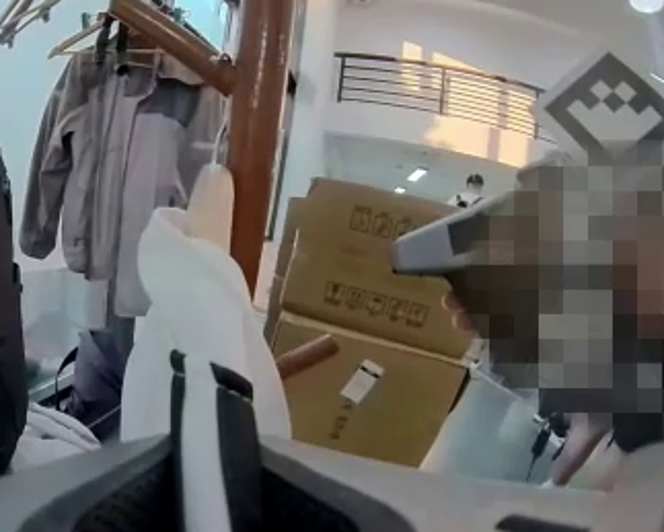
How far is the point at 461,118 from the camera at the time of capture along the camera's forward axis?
4751 millimetres

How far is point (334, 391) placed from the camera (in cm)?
56.4

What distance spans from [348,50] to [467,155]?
234.8 cm

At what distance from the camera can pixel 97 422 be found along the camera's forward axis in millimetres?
803

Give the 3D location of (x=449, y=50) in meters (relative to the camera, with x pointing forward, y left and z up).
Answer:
(4.647, -2.059, 3.316)

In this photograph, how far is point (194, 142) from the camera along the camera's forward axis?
709mm

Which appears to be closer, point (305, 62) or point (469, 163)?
point (305, 62)

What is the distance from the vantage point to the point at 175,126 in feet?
2.299

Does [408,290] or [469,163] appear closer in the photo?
[408,290]

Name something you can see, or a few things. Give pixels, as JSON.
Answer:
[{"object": "white garment", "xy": [183, 278]}]

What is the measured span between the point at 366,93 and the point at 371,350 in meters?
4.919

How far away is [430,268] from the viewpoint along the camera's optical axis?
21.0cm

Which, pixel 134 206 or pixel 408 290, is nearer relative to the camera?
pixel 408 290

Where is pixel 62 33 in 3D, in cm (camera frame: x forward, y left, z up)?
(53.6, 67.1, 69.7)

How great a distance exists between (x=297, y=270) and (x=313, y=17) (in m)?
4.251

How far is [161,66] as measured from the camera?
631 millimetres

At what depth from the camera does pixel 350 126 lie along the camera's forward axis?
4620mm

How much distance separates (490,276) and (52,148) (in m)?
0.912
